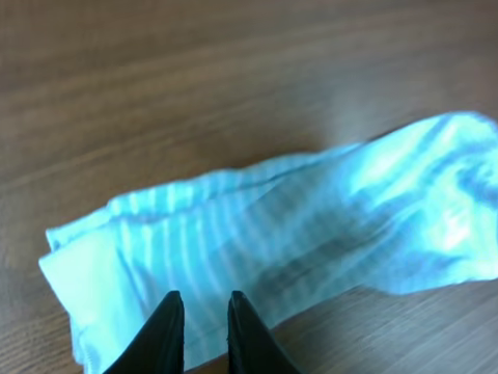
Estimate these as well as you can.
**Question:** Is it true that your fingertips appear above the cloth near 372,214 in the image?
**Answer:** no

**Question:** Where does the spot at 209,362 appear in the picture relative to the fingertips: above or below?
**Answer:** below

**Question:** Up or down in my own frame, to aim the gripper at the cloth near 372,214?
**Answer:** down

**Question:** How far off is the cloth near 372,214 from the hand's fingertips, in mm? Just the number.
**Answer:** 166

